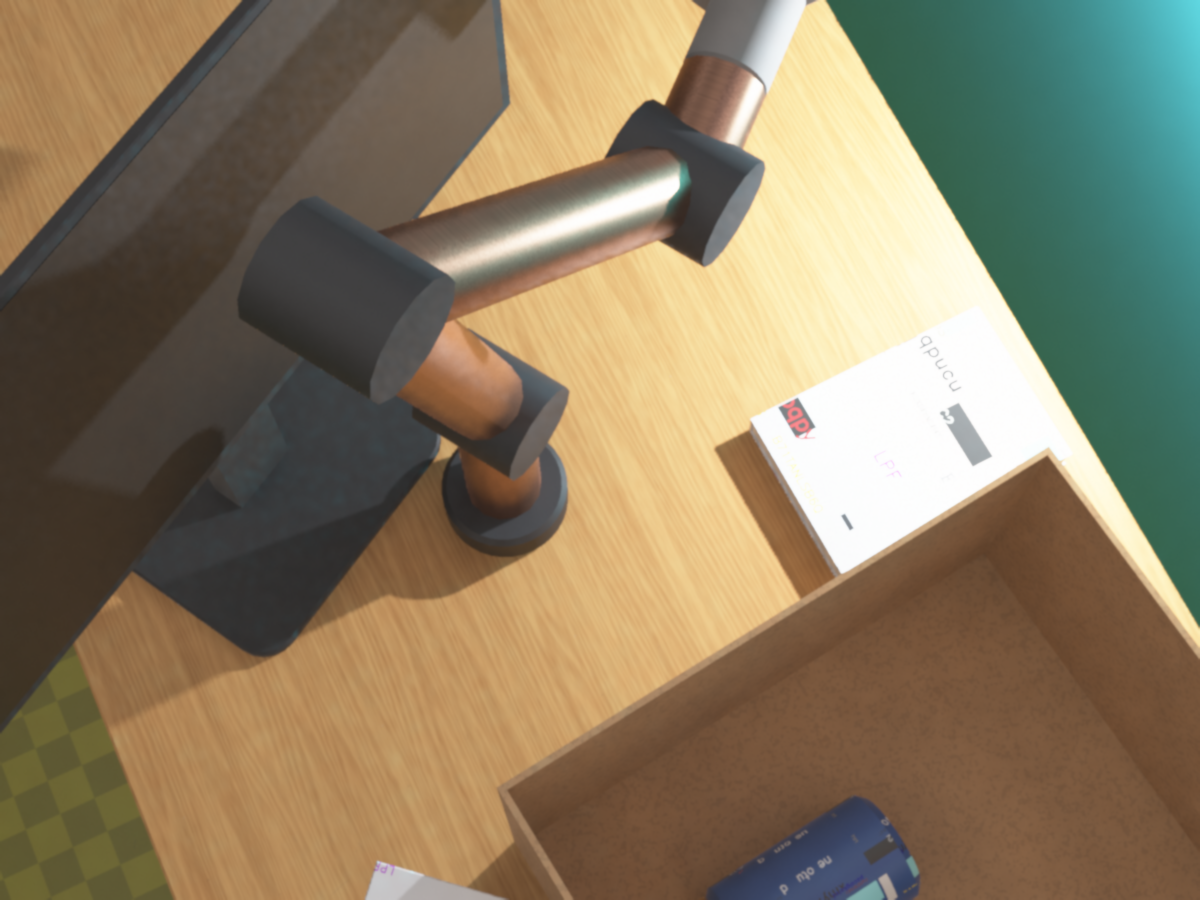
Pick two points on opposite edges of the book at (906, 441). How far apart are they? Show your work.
Actual size ≈ 19.6 cm
Edge pixels: (790, 500), (1026, 382)
Size in pixels = √((1026 - 790)² + (500 - 382)²) = 264 px
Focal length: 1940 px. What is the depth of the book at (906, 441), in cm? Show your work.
Depth = focal length · actual size / size in pixels = 1940 · 19.6 / 264 = 144.0 cm
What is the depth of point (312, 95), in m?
1.102
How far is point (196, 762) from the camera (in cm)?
136.5
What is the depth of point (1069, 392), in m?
2.109
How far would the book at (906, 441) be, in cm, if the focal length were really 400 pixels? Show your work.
Depth = focal length · actual size / size in pixels = 400 · 19.6 / 264 = 29.7 cm
